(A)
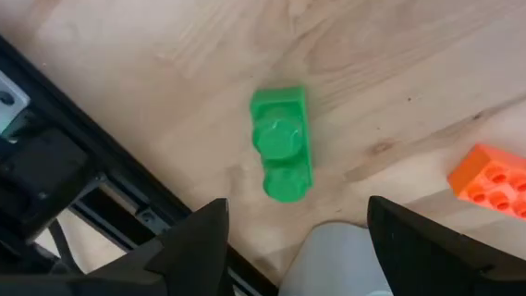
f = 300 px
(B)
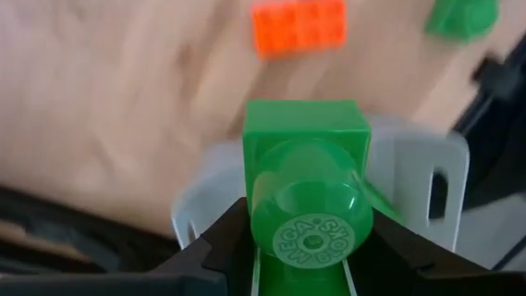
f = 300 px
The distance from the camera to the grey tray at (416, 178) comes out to 25 cm.
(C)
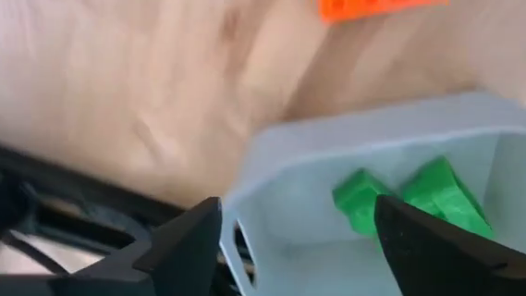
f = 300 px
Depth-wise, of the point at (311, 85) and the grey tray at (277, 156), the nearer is the grey tray at (277, 156).
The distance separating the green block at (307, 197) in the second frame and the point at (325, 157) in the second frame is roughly 1 cm.
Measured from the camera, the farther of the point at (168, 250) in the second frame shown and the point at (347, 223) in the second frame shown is the point at (168, 250) in the second frame shown.
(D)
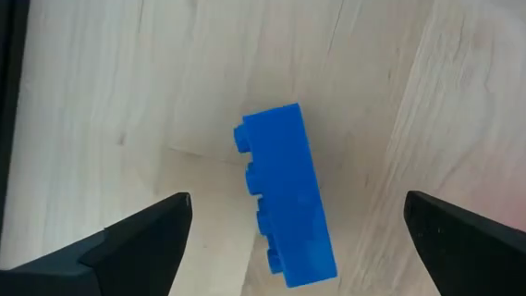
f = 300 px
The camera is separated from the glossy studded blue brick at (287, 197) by 10 cm.
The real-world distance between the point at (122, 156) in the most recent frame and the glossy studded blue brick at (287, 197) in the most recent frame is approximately 7 cm.
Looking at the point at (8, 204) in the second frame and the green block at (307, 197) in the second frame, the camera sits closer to the green block at (307, 197) in the second frame.
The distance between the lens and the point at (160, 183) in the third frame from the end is 26 cm.
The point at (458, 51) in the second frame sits 26 cm from the camera.
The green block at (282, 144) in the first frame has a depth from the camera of 16 cm.
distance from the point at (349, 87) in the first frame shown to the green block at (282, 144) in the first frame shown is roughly 5 cm
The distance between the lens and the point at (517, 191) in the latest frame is 13 cm.
